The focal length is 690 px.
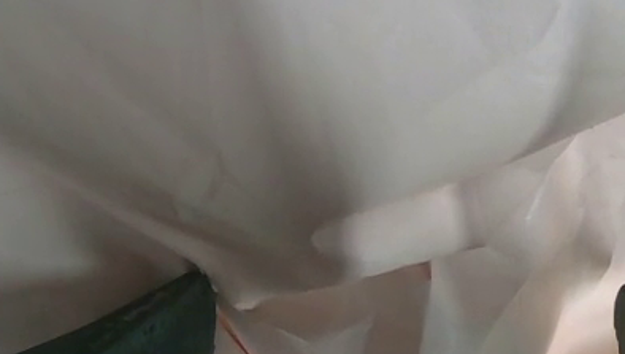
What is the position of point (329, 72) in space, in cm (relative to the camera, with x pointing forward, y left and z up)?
(12.9, -0.4, 1.9)

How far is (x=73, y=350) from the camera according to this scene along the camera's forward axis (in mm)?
104

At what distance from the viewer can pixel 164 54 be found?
0.12m

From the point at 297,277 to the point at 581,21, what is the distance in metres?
0.08

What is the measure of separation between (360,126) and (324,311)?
0.04 m

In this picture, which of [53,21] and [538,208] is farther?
[538,208]

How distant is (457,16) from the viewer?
0.13 meters

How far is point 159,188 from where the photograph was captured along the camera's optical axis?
0.432 feet

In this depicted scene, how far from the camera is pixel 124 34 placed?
0.12m

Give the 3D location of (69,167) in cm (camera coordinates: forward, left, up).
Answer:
(12.8, 4.2, 0.2)

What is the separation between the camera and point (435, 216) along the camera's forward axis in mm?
145

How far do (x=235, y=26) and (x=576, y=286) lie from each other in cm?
9.8

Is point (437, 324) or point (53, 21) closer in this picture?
point (53, 21)

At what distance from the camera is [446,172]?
14.3cm

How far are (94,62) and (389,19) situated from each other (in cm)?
5.2

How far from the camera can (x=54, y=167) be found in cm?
12.7

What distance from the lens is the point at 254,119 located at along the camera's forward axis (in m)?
0.13

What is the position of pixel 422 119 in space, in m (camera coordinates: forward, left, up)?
(0.137, -0.023, 0.011)

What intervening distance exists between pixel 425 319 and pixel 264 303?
0.04 meters

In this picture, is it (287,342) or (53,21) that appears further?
(287,342)
